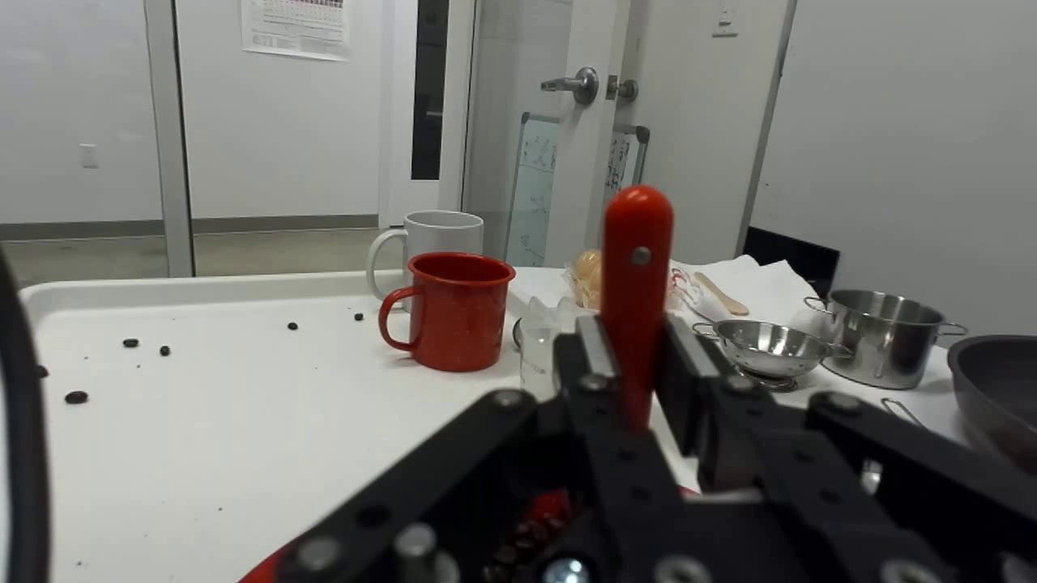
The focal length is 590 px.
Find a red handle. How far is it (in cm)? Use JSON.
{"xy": [638, 274], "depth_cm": 15.4}
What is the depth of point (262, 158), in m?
3.035
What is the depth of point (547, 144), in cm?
172.9
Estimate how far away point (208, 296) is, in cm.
56.6
